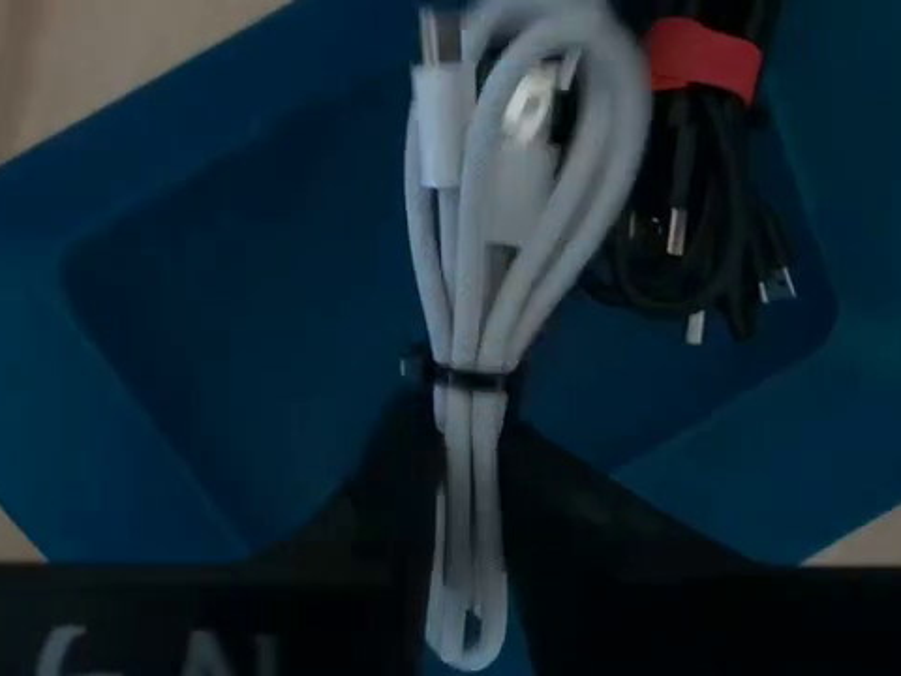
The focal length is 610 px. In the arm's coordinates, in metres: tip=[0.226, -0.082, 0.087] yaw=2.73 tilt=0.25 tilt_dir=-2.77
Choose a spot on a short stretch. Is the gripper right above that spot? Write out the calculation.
Short stretch: at (464, 477)
Spot straight below the gripper: (393, 352)
Gap right in the picture ≈ -0.005 m (measured in the arm's xy plane; from this camera angle, the point appears right of the landing spot)
Gap up in the picture ≈ 0.001 m
Picture right, in the arm's axes = (cos(yaw), sin(yaw)) = (cos(2.73), sin(2.73)) = (-0.916, 0.400)
Picture up, in the arm's axes = (-sin(yaw), cos(yaw)) = (-0.400, -0.916)
Move = gap right × picture right + gap up × picture up = -0.005 × (-0.916, 0.400) + 0.001 × (-0.400, -0.916) = (0.004, -0.003) m
Target = tip + move = (0.226, -0.082) + (0.004, -0.003) = (0.230, -0.085) m
Length of the move = √(0.004² + (-0.003)²) = 0.005 m
Lined up (within 0.02 m)? 0.005 < 0.02, so yes
